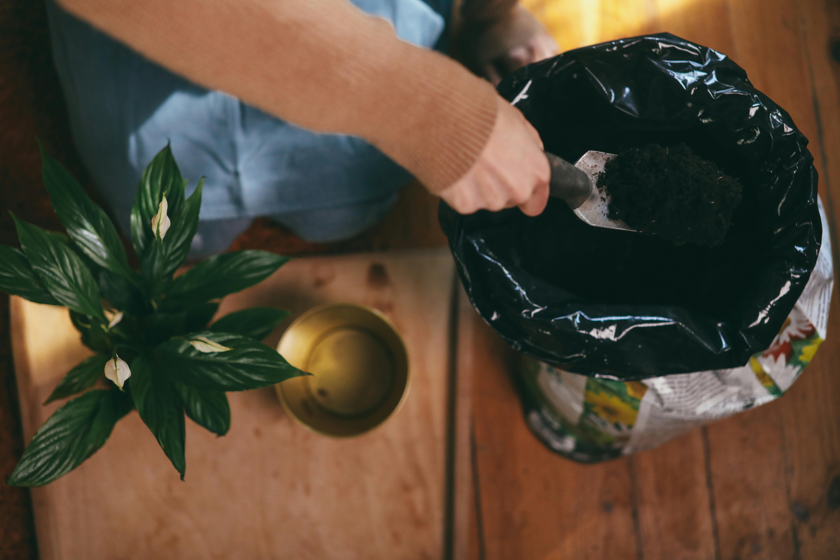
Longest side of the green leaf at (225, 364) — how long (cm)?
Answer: 11.0 cm.
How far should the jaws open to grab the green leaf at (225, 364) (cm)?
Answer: 4.2 cm.
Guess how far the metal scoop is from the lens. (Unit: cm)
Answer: 48.6 cm.
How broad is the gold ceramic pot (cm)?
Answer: 13.6 cm.
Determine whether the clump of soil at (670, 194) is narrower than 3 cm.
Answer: No.
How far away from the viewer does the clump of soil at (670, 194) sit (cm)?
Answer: 46.0 cm.
